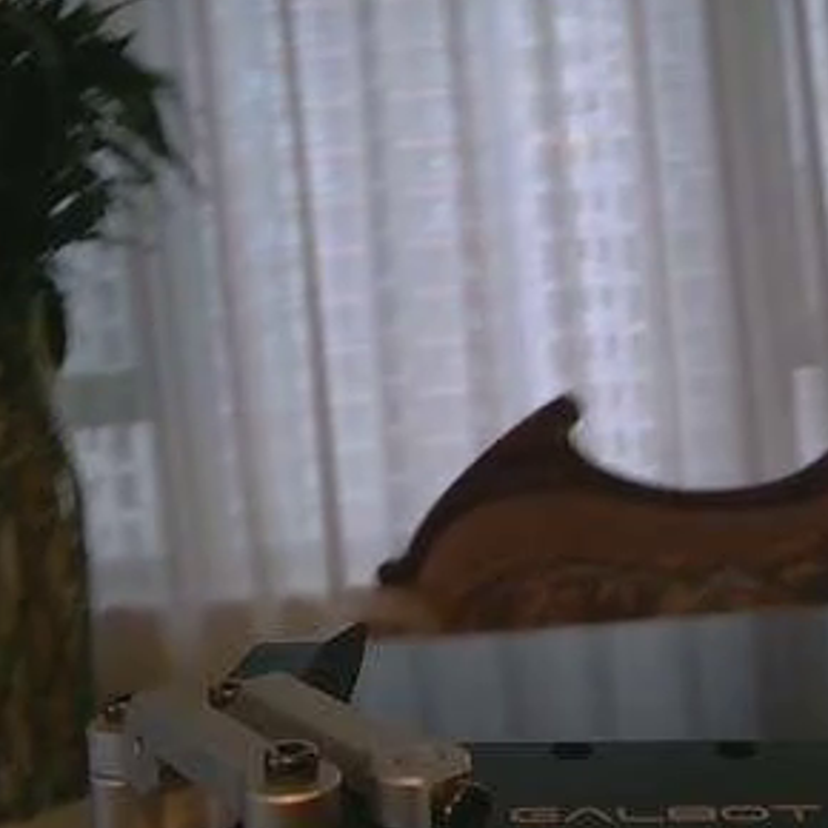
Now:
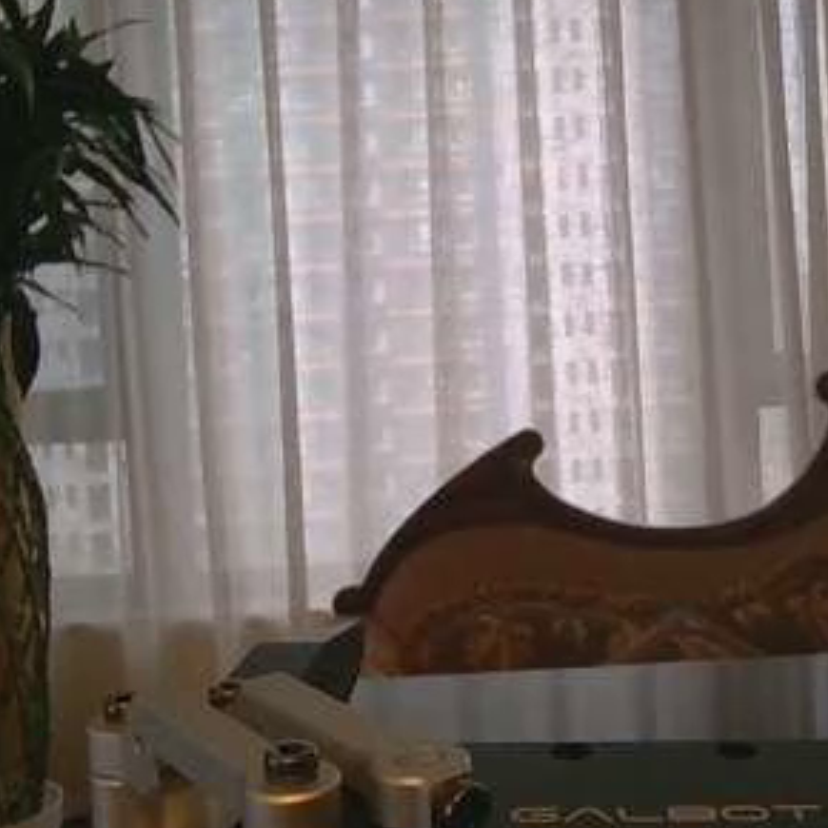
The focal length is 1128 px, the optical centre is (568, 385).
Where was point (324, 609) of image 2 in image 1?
[363, 585]
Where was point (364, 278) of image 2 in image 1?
[384, 258]
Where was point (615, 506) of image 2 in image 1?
[653, 472]
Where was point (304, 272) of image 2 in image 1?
[325, 255]
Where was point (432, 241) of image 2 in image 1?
[451, 220]
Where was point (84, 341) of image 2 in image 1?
[114, 320]
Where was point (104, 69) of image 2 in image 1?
[121, 45]
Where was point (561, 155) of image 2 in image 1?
[576, 129]
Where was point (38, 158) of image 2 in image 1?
[59, 137]
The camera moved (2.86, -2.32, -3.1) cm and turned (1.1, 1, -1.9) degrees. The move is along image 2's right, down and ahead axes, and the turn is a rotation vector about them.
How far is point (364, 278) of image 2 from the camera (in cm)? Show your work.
Match in image 1: (384, 258)
Lens distortion: small
Corrected for the turn = (384, 258) rotated by (-1.1, -1, 1.9) degrees = (368, 273)
Parallax in y = 273 - 278 = -5 px, too small to triangulate
Estimated depth ~ 252.1 cm
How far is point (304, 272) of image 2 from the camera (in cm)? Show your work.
Match in image 1: (325, 255)
Lens distortion: small
Corrected for the turn = (325, 255) rotated by (-1.1, -1, 1.9) degrees = (309, 268)
Parallax in x = 309 - 304 = 5 px, too small to triangulate
Estimated depth ~ 251.8 cm
